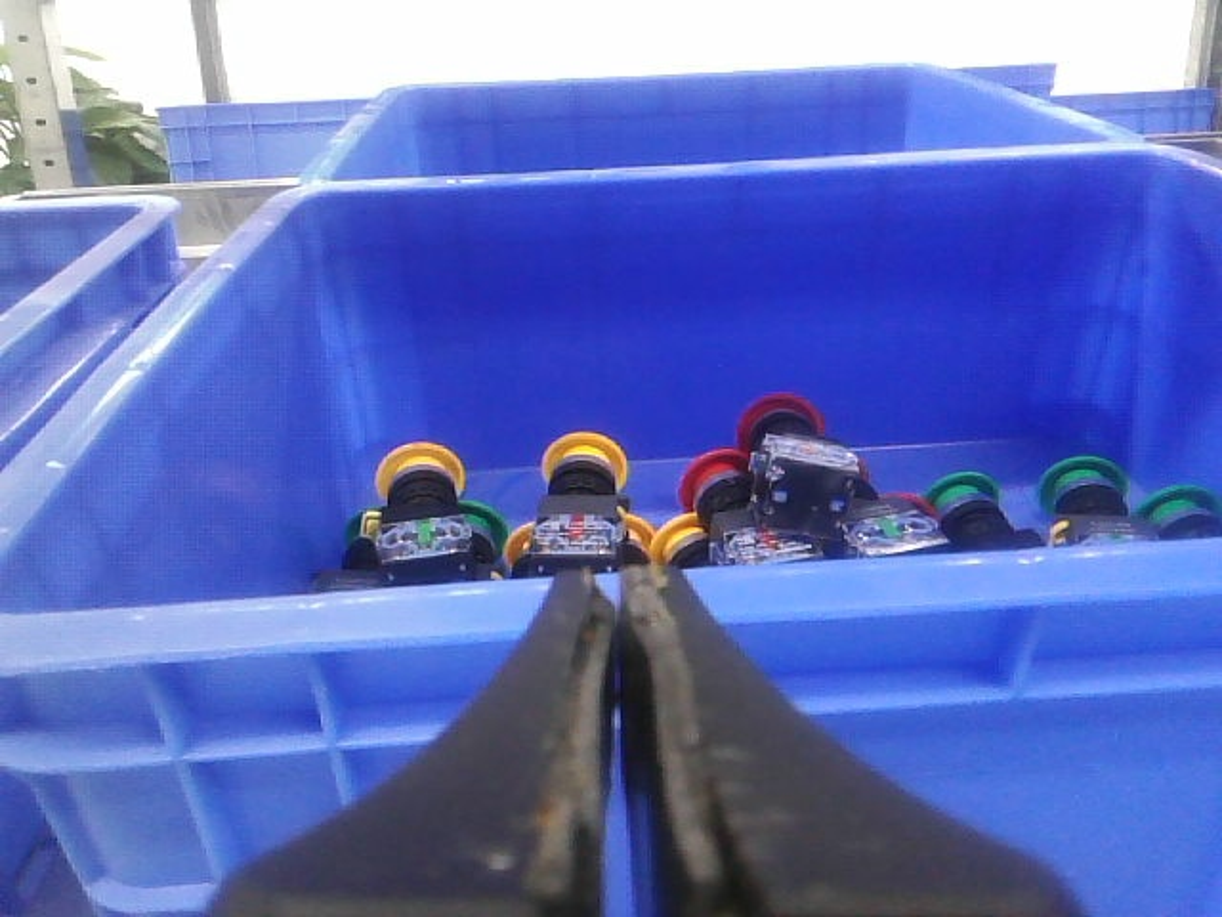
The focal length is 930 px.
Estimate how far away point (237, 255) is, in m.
0.355
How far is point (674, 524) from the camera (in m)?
0.411
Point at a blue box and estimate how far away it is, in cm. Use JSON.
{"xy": [1003, 314], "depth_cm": 48.4}
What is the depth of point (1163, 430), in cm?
45.3
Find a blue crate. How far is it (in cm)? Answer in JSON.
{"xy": [842, 109], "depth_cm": 75.0}
